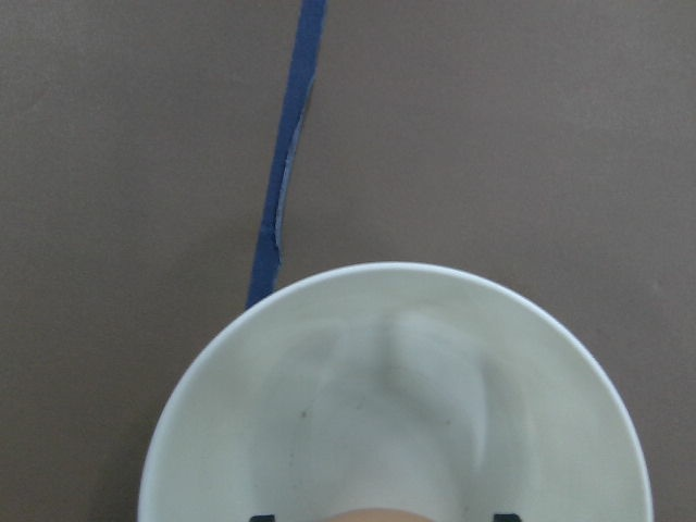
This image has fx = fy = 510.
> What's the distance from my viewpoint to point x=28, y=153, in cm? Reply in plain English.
Measured from the camera, point x=28, y=153 is 18.0 cm away.
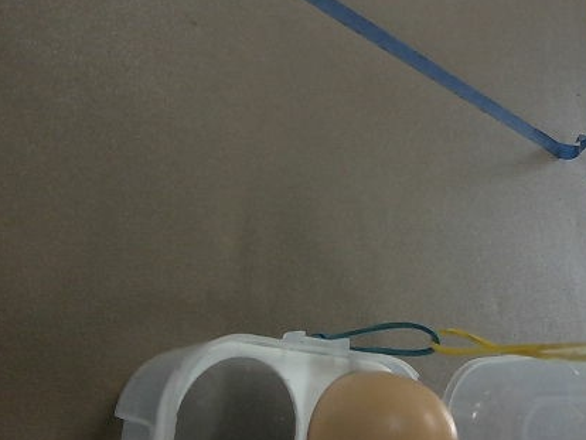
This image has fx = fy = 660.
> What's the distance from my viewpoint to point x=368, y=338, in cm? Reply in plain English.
Measured from the camera, point x=368, y=338 is 26.8 cm away.
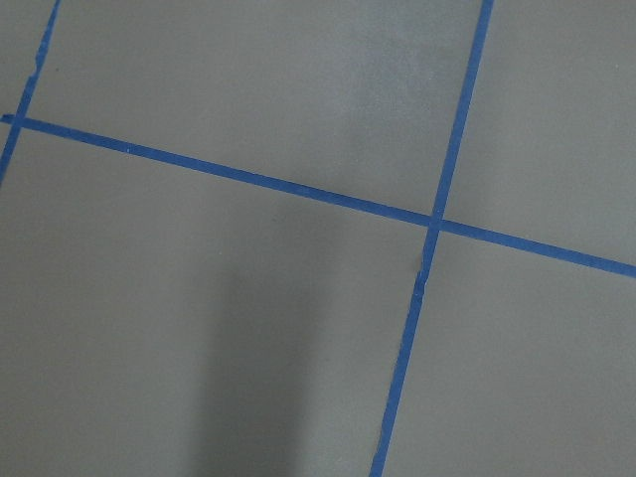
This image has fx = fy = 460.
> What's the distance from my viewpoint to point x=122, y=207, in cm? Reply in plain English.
Measured from the camera, point x=122, y=207 is 41.8 cm away.
